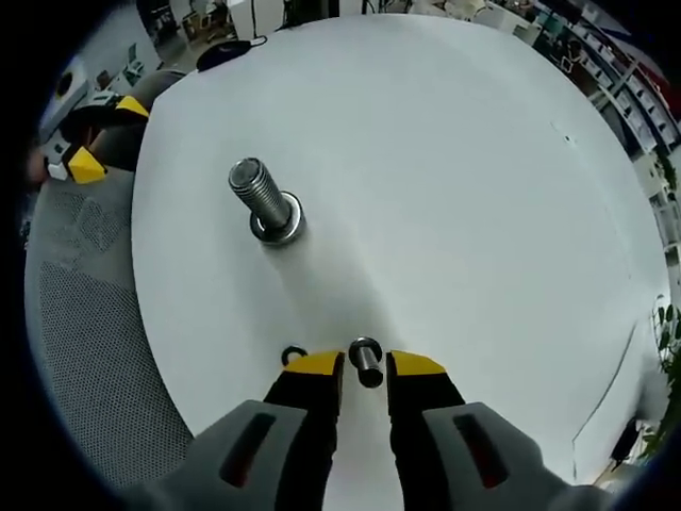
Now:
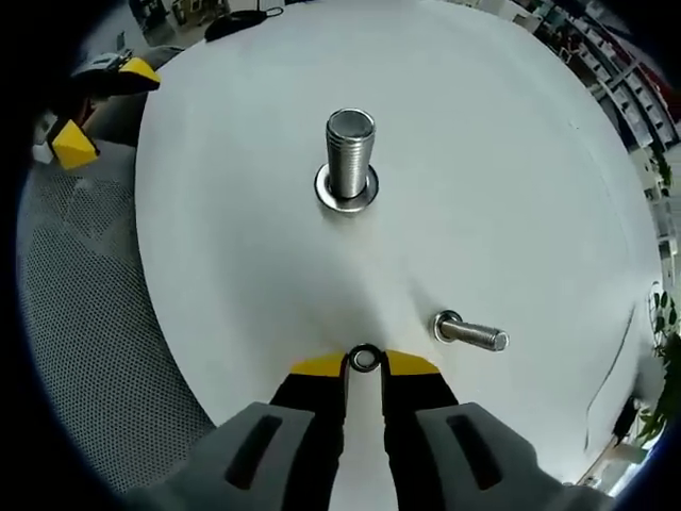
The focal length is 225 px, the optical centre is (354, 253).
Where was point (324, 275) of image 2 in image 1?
[260, 295]
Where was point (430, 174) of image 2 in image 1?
[367, 199]
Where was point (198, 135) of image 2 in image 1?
[180, 169]
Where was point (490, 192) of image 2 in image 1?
[437, 213]
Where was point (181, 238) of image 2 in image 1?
[162, 258]
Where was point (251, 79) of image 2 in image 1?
[225, 114]
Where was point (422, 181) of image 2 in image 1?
[358, 208]
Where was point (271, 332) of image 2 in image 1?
[220, 340]
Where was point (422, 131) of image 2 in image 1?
[367, 156]
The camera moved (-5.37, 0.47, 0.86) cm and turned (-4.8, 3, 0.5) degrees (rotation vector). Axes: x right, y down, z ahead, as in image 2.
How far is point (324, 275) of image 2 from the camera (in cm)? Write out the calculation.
Match in image 1: (260, 295)
Lens distortion: too large to triangulate
Estimated depth ≈ 13.3 cm
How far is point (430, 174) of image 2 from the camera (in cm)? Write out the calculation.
Match in image 1: (367, 199)
Lens distortion: too large to triangulate
Estimated depth ≈ 14.8 cm
